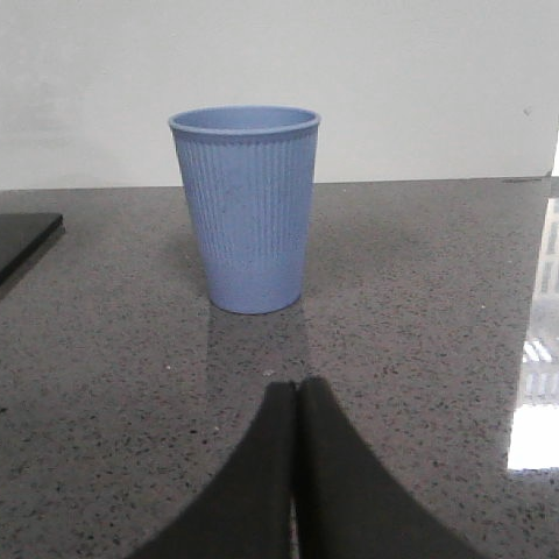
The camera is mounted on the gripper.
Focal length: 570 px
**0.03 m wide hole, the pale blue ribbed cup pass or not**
No.

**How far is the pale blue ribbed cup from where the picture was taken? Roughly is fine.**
The distance between the lens and the pale blue ribbed cup is 0.28 m.

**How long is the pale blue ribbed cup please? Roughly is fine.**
End to end, the pale blue ribbed cup spans about 0.12 m.

